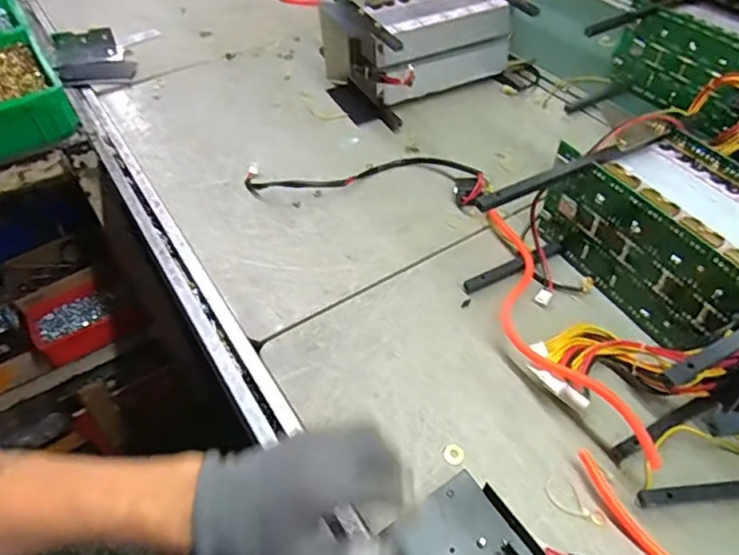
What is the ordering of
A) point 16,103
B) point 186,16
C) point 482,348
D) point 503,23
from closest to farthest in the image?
point 482,348 → point 16,103 → point 503,23 → point 186,16

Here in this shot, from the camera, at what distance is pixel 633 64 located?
85.9 cm

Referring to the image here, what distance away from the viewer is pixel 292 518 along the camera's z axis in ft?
1.10

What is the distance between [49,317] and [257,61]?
0.62 m

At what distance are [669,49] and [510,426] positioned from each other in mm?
625

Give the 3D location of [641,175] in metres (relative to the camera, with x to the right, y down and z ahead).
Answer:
(0.263, -0.099, 0.540)

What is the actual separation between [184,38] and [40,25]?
346mm

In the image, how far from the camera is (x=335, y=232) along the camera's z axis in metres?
0.69

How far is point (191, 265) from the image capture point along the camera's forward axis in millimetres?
652

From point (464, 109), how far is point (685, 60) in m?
0.31

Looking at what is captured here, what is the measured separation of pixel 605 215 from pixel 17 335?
1014 mm

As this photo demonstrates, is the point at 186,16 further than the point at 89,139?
Yes

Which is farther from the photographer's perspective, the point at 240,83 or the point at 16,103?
the point at 240,83

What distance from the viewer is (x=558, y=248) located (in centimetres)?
63.2

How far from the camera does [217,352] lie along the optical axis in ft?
1.85

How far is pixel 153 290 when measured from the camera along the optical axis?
1.02 metres

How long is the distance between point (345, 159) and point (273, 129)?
13.6 centimetres

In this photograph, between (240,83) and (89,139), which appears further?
(240,83)

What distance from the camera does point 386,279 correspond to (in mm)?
628

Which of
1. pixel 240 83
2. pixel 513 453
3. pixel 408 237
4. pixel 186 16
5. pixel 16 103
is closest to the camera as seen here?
pixel 513 453

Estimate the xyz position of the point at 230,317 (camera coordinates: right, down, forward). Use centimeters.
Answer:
(-15.0, 4.3, 59.9)

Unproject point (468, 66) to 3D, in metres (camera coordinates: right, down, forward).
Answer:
(0.153, -0.326, 0.863)

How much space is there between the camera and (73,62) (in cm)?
99.5
